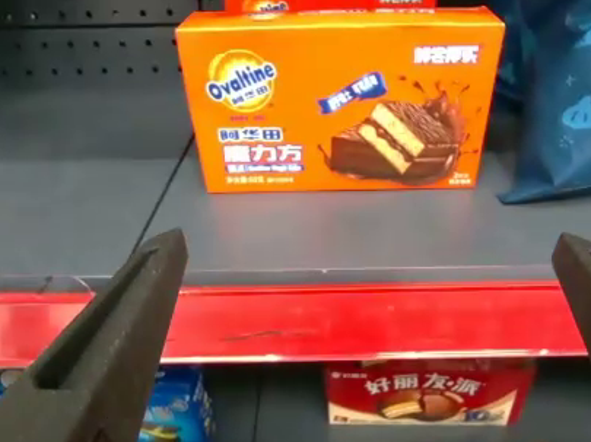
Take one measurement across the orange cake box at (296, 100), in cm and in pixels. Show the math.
True size ≈ 17.5 cm
Edge pixels: (188, 102), (490, 97)
Size in pixels = √((490 - 188)² + (102 - 97)²) = 302 px
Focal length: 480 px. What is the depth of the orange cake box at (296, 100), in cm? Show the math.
Distance from the camera = focal length × true size / size in pixels = 480 × 17.5 / 302 = 27.8 cm
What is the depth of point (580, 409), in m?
0.661
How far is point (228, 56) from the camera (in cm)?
26.5
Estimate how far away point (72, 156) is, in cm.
35.6
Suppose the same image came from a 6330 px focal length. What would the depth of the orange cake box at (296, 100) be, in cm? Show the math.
Distance from the camera = focal length × true size / size in pixels = 6330 × 17.5 / 302 = 366.8 cm
